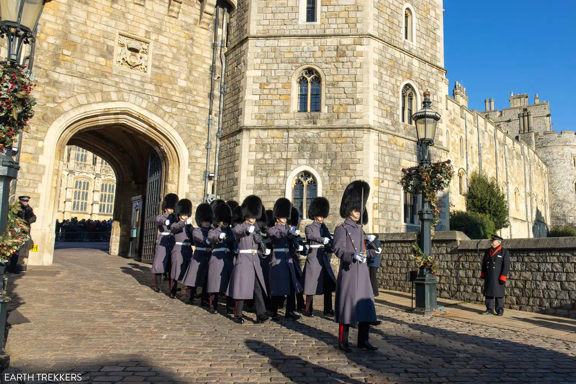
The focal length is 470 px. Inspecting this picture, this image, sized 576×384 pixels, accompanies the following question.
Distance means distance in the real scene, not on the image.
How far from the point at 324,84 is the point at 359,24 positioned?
224 centimetres

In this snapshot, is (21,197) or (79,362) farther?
(21,197)

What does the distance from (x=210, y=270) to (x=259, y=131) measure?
7.49 metres

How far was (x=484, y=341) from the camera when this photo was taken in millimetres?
6738

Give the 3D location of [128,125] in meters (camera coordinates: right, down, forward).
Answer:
(-5.19, -2.17, 15.39)

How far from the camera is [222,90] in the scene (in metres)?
16.8

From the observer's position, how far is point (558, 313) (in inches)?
352

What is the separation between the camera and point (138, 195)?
64.4 feet

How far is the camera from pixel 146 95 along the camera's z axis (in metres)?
15.4

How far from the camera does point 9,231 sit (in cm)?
552

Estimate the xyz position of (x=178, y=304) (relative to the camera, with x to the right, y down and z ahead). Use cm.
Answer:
(-214, 221, 925)

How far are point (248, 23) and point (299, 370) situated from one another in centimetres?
1345

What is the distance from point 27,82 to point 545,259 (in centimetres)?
920

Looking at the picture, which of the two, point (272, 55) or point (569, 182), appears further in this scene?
point (569, 182)

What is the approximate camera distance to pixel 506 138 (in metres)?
40.2

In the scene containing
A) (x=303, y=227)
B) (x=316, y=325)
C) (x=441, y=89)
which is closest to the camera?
(x=316, y=325)

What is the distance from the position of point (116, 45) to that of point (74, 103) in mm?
2405

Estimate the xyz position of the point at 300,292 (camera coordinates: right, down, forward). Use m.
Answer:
(0.22, 1.80, 8.46)

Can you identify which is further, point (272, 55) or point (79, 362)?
point (272, 55)

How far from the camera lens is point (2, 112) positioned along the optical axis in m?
4.91

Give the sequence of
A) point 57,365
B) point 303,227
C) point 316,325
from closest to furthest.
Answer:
1. point 57,365
2. point 316,325
3. point 303,227

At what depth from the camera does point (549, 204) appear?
178 feet

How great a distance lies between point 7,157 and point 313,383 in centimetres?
394
